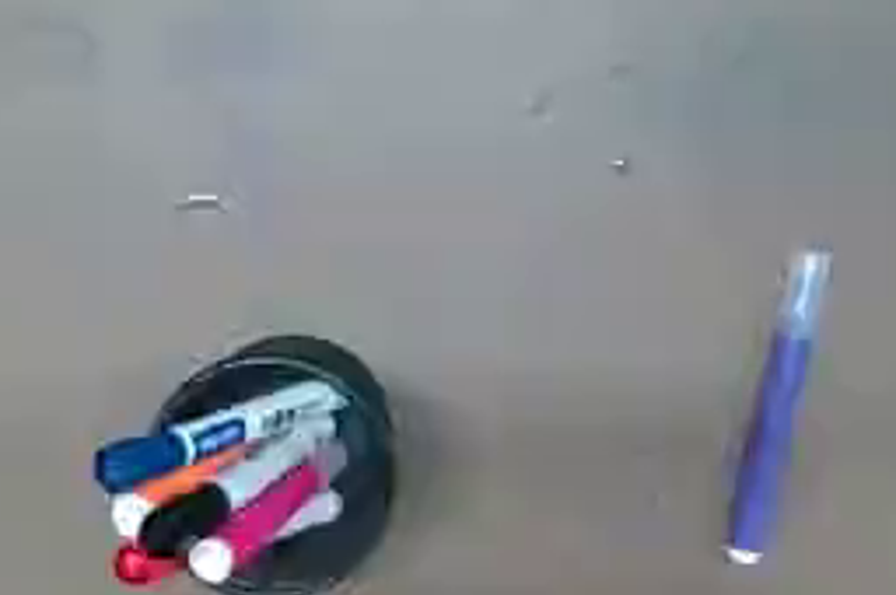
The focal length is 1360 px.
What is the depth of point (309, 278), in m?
0.56
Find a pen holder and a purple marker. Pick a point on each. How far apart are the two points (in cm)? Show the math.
Pen holder: at (264, 481), depth ≈ 48.5 cm
Purple marker: at (771, 414), depth ≈ 56.6 cm
Difference in the image plane ≈ 20.6 cm
Depth difference = 56.6 − 48.5 = 8.1 cm
Distance = √(difference in the image plane² + depth difference²) = √(20.6² + 8.1²) = 22.1 cm
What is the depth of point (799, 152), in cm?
55.1
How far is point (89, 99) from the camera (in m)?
0.56
